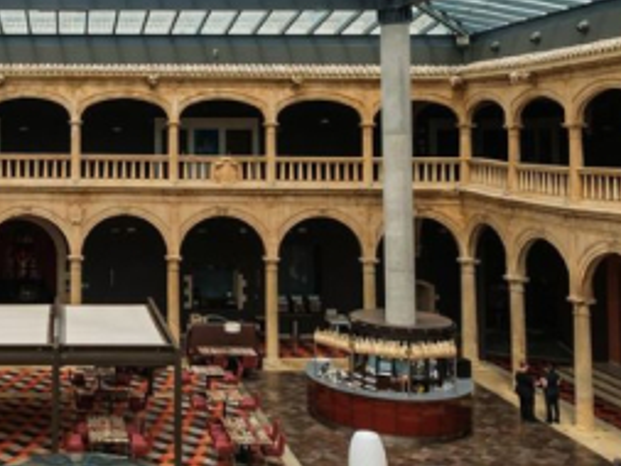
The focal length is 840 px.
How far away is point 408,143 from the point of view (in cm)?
2194

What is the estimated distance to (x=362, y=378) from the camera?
20.0 metres

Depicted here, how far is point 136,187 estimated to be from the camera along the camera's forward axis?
77.2 feet

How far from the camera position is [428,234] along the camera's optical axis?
30690 millimetres

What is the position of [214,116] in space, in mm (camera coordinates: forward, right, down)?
(27288, -3244, -3793)

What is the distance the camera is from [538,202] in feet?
70.1

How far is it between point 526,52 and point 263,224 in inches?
321

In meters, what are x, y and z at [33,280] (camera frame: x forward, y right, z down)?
(27.25, -9.45, 1.66)

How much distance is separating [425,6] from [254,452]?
1370 centimetres

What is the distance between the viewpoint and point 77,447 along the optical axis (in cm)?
1605

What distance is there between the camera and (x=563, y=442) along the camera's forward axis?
20.0 m

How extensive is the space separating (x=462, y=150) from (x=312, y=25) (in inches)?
218

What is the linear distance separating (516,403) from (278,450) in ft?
26.7

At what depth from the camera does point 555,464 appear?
18535mm

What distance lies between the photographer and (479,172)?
83.0ft

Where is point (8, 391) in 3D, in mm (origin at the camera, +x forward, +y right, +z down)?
(20831, -7896, 4190)
